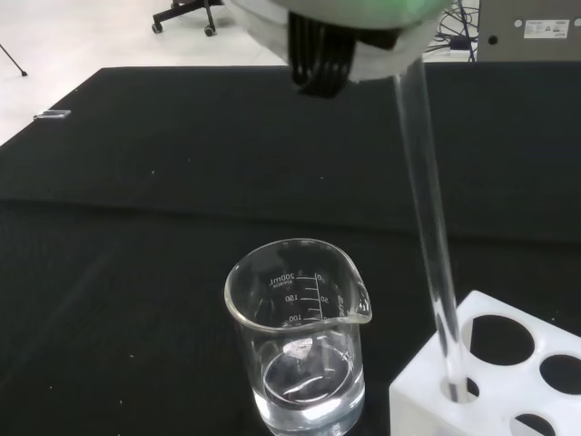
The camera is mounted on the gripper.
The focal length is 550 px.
the rack @ (495,382) depth from viewpoint (mm) = 229
the spot at (229,267) z distance from camera (mm) = 437
the spot at (135,352) depth (from camera) (mm) = 378
the spot at (55,30) depth value (mm) = 3454
